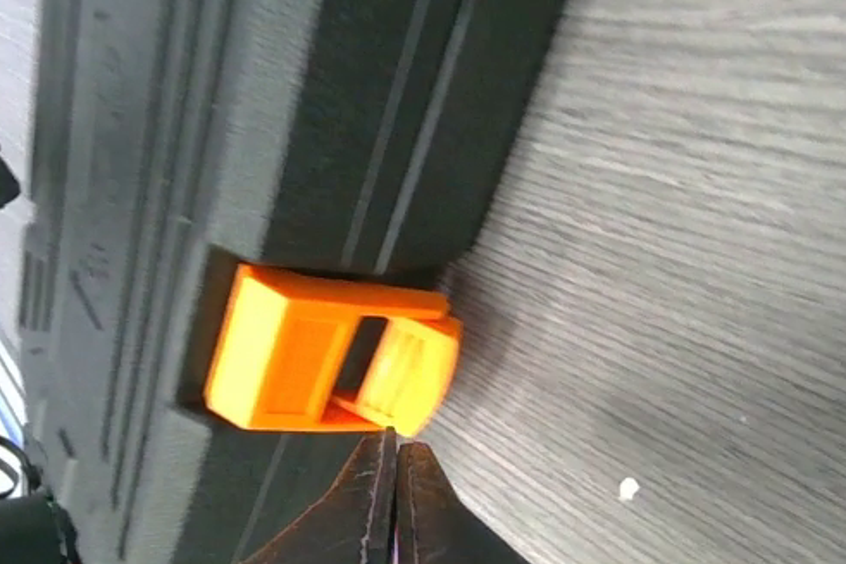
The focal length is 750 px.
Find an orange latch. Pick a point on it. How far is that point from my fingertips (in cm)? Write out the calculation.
Where the fingertips would meet: at (393, 453), depth ≈ 14.9 cm
Orange latch: at (295, 313), depth ≈ 15.1 cm
Ahead = object depth − fingertip depth = 15.1 − 14.9 = 0.2 cm
Right of the fingertips ≈ -2.0 cm
Down from the fingertips ≈ -2.8 cm
Distance = √(ahead² + right² + down²) = √(0.2² + (-2.0)² + (-2.8)²) = 3.4 cm
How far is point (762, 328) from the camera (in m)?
0.131
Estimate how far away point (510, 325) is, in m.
0.177
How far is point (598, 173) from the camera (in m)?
0.154
